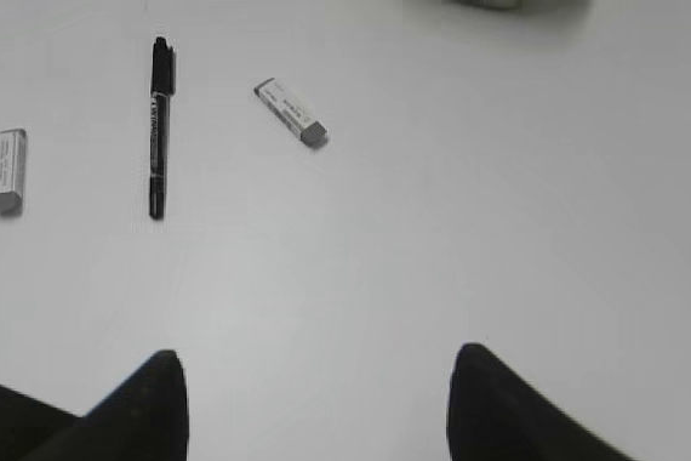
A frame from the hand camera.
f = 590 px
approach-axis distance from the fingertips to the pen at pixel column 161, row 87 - 32.6 centimetres
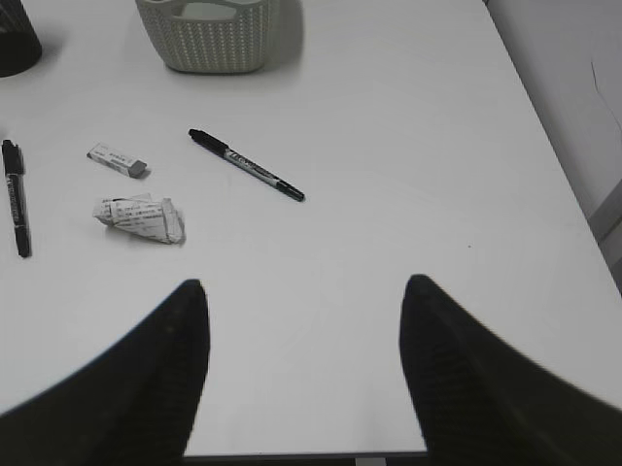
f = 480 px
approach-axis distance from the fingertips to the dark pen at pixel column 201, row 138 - 36.3 centimetres
